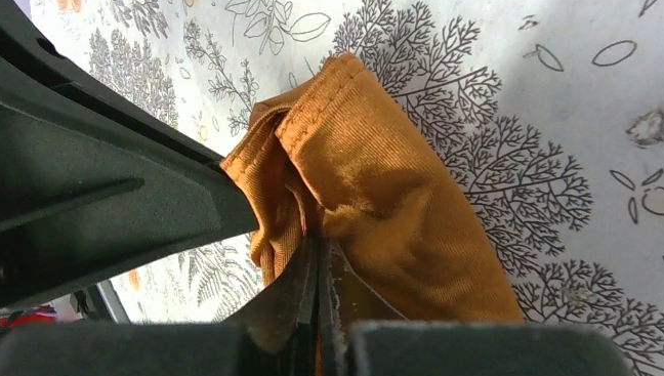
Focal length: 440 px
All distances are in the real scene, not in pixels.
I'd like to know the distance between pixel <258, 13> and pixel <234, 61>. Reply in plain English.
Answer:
The straight-line distance between pixel <258, 13> and pixel <234, 61> is 1.0 inches.
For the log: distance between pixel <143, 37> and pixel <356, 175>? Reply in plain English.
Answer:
The estimated distance from pixel <356, 175> to pixel <143, 37> is 7.7 inches.
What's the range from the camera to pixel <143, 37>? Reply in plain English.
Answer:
Looking through the camera, pixel <143, 37> is about 9.8 inches away.
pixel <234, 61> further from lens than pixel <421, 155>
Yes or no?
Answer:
Yes
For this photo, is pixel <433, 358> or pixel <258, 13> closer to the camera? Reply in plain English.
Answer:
Between pixel <433, 358> and pixel <258, 13>, the lens is nearest to pixel <433, 358>.
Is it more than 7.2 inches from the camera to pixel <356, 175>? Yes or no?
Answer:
No
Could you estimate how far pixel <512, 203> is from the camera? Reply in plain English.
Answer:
The distance from the camera to pixel <512, 203> is 4.2 inches.
